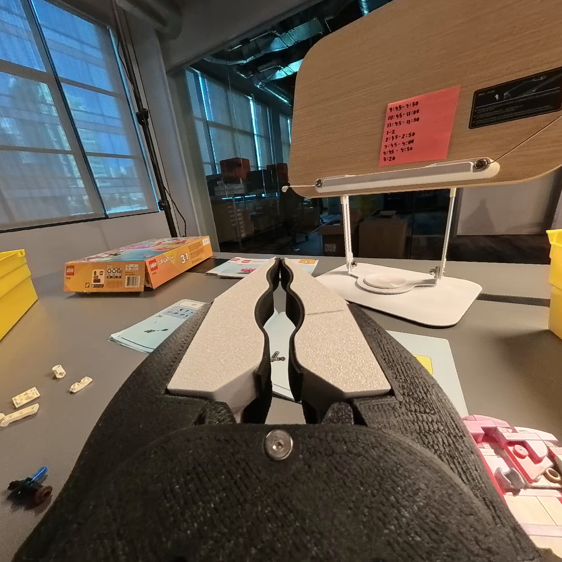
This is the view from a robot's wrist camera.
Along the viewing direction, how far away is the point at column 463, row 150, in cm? 26.5 cm.
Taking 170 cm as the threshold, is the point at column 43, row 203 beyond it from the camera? Yes.
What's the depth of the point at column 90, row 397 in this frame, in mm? 218 mm.
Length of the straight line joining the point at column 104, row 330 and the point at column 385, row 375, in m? 0.392 m.
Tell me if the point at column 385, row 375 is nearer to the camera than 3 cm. No.
